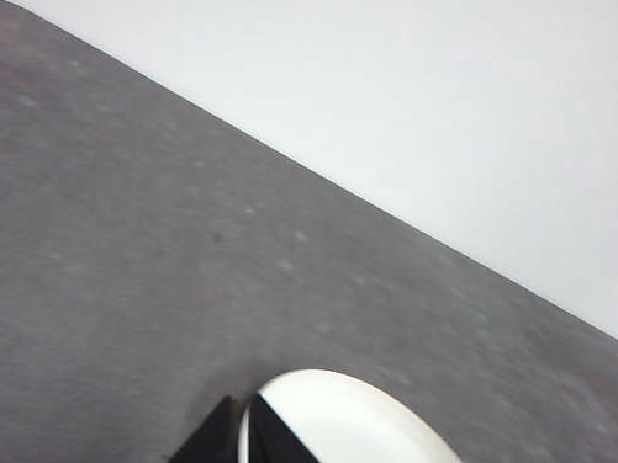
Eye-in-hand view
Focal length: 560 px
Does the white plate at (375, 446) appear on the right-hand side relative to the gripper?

Yes.

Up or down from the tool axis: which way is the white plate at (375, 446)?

It's down.

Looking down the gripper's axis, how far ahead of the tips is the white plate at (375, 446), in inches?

9.5 inches ahead.

